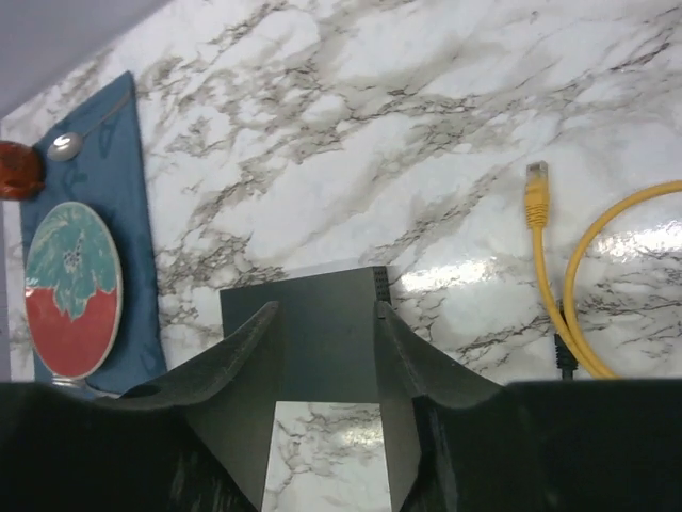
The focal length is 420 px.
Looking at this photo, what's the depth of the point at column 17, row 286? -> Around 62.8 centimeters.
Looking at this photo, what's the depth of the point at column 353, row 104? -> Around 34.6 centimeters.
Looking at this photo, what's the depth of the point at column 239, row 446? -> Around 8.6 centimeters.
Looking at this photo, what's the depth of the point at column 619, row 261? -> Around 25.1 centimeters.
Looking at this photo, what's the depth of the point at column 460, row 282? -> Around 29.8 centimeters.
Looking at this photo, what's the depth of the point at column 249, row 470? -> Around 9.4 centimeters.
